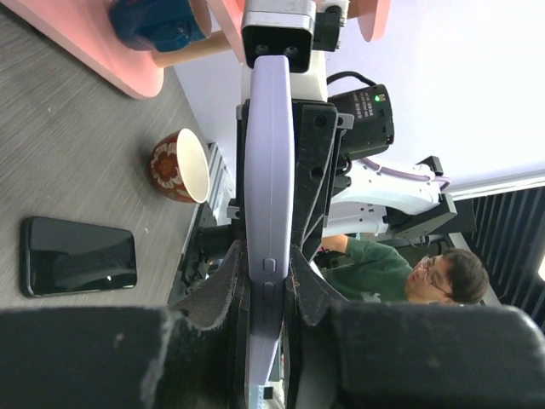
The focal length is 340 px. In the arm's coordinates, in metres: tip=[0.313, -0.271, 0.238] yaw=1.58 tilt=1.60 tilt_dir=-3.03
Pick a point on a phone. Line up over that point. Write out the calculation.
Phone: at (69, 257)
Where the gripper would land: left of the image
Offset right in the image: about 0.080 m
Offset up in the image: about 0.102 m
Image right, in the arm's axes = (cos(yaw), sin(yaw)) = (cos(1.58), sin(1.58)) = (-0.009, 1.000)
Image up, in the arm's axes = (-sin(yaw), cos(yaw)) = (-1.000, -0.009)
Move = offset right * image right + offset up * image up = 0.080 * (-0.009, 1.000) + 0.102 * (-1.000, -0.009) = (-0.103, 0.079) m
Target = tip + move = (0.313, -0.271) + (-0.103, 0.079) = (0.210, -0.192) m
Distance to move = sqrt((-0.103)^2 + 0.079^2) = 0.130 m
Lined up already (within 0.02 m)? 0.130 >= 0.02, so no
